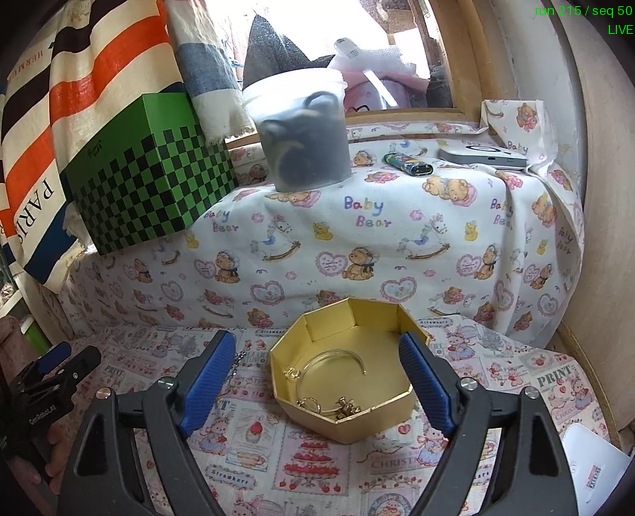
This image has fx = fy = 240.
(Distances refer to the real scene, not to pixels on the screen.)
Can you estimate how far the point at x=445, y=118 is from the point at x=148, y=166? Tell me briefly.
roughly 35.2 cm
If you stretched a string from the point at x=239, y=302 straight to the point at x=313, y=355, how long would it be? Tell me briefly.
Around 10.1 cm, point to point.
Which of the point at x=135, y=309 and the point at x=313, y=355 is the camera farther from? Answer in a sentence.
I'd go with the point at x=135, y=309.
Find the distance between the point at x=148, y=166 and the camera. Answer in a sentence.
The point at x=148, y=166 sits about 15.8 cm away.
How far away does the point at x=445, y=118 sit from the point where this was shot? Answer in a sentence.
I'd estimate 25.2 cm.
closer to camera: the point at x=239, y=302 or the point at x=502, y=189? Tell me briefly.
Should be the point at x=502, y=189.
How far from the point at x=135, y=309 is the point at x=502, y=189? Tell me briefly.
Around 48.3 cm, point to point.
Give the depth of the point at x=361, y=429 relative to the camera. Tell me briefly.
13.4 cm or so.
